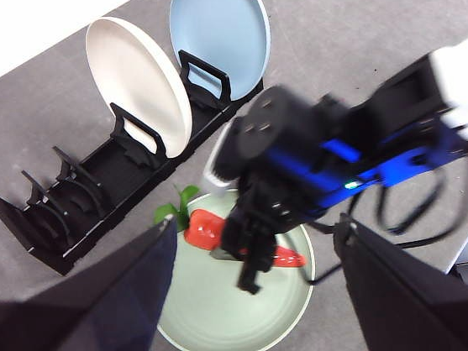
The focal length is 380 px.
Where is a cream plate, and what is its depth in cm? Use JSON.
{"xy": [139, 82], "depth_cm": 54.1}
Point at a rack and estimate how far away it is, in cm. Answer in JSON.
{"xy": [83, 200], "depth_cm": 52.8}
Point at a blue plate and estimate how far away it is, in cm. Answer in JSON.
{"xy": [217, 20], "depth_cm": 59.1}
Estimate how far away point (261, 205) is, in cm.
30.7
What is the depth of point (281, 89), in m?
0.264
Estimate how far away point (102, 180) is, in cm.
56.3
